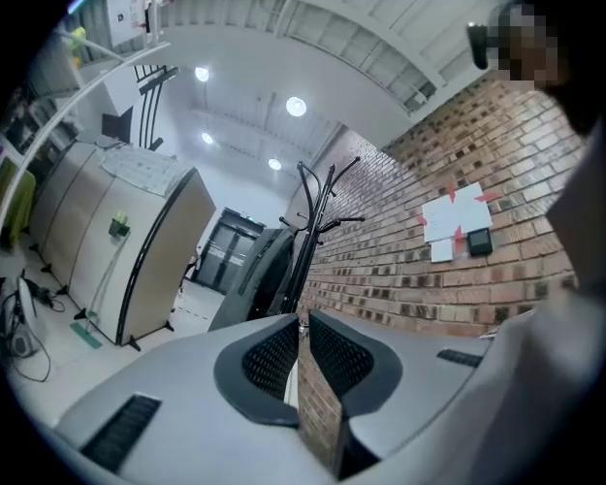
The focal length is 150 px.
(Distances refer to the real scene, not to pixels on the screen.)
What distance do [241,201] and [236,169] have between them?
1455 mm

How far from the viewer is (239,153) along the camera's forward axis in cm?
541.5

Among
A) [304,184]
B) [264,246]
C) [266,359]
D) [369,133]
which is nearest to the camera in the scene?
[266,359]

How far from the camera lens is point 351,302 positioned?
824 mm

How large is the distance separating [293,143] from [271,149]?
986mm

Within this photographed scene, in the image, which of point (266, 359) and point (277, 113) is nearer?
point (266, 359)

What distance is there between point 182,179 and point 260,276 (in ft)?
4.519

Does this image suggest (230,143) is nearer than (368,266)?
No

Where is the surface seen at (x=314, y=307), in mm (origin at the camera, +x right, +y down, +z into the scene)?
(97, 542, 1166)

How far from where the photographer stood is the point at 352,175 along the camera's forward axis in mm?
1528

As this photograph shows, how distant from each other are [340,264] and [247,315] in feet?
2.910

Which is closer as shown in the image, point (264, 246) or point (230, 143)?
point (264, 246)

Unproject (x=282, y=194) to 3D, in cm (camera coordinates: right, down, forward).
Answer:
(-87.1, -205.8, 603.8)

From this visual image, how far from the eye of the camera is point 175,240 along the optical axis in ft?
3.980

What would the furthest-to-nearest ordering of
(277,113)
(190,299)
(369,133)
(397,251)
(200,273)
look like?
(200,273) > (277,113) > (190,299) > (369,133) > (397,251)

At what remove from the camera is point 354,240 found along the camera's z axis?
1055mm

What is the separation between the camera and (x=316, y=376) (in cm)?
76.2

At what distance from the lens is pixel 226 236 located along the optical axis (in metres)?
5.000

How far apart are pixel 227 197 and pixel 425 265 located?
5.945 m

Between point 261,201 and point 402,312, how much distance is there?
230.20 inches

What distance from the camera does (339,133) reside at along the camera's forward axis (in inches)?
121.82

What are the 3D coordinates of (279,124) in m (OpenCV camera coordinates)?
(-0.758, -3.842, 3.963)

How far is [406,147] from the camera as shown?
826 millimetres
